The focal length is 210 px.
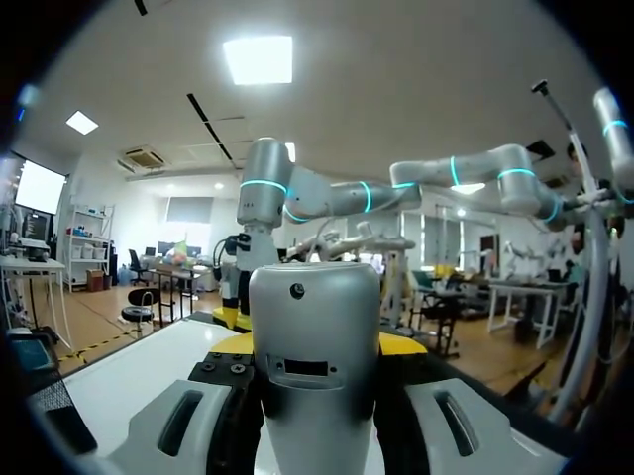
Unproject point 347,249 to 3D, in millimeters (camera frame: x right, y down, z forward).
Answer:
(186, 38, 1548)

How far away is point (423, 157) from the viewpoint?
2.826 meters

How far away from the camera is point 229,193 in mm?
4638

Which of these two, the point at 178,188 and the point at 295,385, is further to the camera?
the point at 178,188

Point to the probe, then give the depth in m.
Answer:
[315,335], 0.065 m

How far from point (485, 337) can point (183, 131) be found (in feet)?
16.954

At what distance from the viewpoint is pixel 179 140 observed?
239.9 cm

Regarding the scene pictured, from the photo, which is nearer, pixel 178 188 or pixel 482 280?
pixel 482 280

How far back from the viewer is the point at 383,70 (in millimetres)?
1346

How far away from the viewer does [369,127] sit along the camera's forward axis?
2311 millimetres

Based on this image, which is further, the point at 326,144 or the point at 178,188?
the point at 178,188

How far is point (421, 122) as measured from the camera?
6.581ft

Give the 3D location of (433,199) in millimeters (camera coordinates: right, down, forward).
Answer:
(2530, -1033, 4223)

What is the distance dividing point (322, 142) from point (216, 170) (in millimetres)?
2245

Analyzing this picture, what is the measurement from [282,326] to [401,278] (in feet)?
7.514

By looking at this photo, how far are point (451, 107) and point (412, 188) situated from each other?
1.985 metres

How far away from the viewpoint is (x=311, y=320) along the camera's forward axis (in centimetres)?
6.5

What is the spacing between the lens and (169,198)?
4.339 meters
